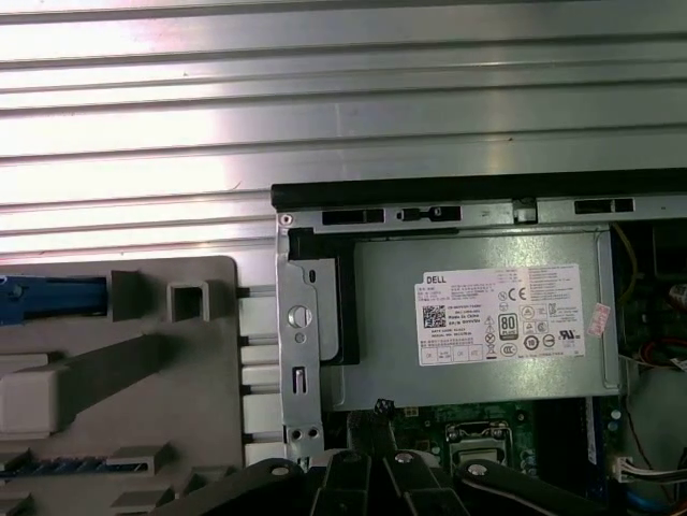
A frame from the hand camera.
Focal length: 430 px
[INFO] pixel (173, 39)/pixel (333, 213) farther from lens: pixel (173, 39)
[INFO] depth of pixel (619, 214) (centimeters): 18.7
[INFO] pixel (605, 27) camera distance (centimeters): 36.0
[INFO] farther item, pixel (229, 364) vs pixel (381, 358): pixel (229, 364)
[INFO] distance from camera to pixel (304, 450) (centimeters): 17.7
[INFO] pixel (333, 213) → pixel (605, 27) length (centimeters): 34.1
